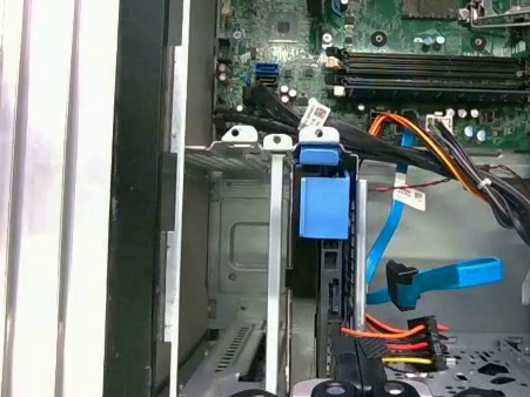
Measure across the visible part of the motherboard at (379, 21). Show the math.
True size ≈ 22.2 cm
Opposite edges: (219, 21), (520, 21)
Size in the image = 520 - 219 = 301 px
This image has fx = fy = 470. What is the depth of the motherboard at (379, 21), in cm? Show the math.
Depth = focal length · true size / size in the image = 470 · 22.2 / 301 = 34.7 cm
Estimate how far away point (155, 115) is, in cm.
18.4
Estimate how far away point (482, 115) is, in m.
0.34
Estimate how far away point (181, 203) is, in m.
0.19
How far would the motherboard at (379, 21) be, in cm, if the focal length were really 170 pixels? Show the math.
Depth = focal length · true size / size in the image = 170 · 22.2 / 301 = 12.5 cm
